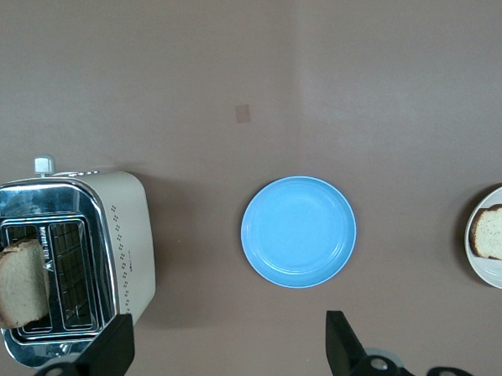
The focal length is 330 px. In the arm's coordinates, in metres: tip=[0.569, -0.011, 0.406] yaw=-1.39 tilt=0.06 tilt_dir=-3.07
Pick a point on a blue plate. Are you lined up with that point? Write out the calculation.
Blue plate: pixel (299, 226)
Where the gripper would land: (248, 197)
Error right in the picture ≈ 0.088 m
Error up in the picture ≈ -0.052 m
Picture right, in the arm's axes = (cos(yaw), sin(yaw)) = (cos(-1.39), sin(-1.39)) = (0.180, -0.984)
Picture up, in the arm's axes = (-sin(yaw), cos(yaw)) = (0.984, 0.180)
Move = error right * picture right + error up * picture up = 0.088 * (0.180, -0.984) + (-0.052) * (0.984, 0.180) = (-0.035, -0.096) m
Goal = tip + move = (0.569, -0.011) + (-0.035, -0.096) = (0.534, -0.107) m
Length of the move = sqrt((-0.035)^2 + (-0.096)^2) = 0.102 m
Lined up (within 0.02 m)? 0.102 >= 0.02, so no
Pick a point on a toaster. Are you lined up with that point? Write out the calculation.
Toaster: pixel (86, 217)
Where the gripper would land: (248, 197)
Error right in the picture ≈ -0.193 m
Error up in the picture ≈ 0.006 m, ignoring height (the point only appears below the landing spot because of the viewpoint)
Picture right, in the arm's axes = (cos(yaw), sin(yaw)) = (cos(-1.39), sin(-1.39)) = (0.180, -0.984)
Picture up, in the arm's axes = (-sin(yaw), cos(yaw)) = (0.984, 0.180)
Move = error right * picture right + error up * picture up = -0.193 * (0.180, -0.984) + 0.006 * (0.984, 0.180) = (-0.029, 0.191) m
Goal = tip + move = (0.569, -0.011) + (-0.029, 0.191) = (0.540, 0.180) m
Length of the move = sqrt((-0.029)^2 + 0.191^2) = 0.193 m
Lined up (within 0.02 m)? 0.193 >= 0.02, so no
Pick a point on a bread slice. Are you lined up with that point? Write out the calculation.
Bread slice: pixel (13, 274)
Where the gripper would land: (248, 197)
Error right in the picture ≈ -0.274 m
Error up in the picture ≈ -0.057 m
Picture right, in the arm's axes = (cos(yaw), sin(yaw)) = (cos(-1.39), sin(-1.39)) = (0.180, -0.984)
Picture up, in the arm's axes = (-sin(yaw), cos(yaw)) = (0.984, 0.180)
Move = error right * picture right + error up * picture up = -0.274 * (0.180, -0.984) + (-0.057) * (0.984, 0.180) = (-0.105, 0.259) m
Goal = tip + move = (0.569, -0.011) + (-0.105, 0.259) = (0.464, 0.248) m
Length of the move = sqrt((-0.105)^2 + 0.259^2) = 0.279 m
Lined up (within 0.02 m)? 0.279 >= 0.02, so no
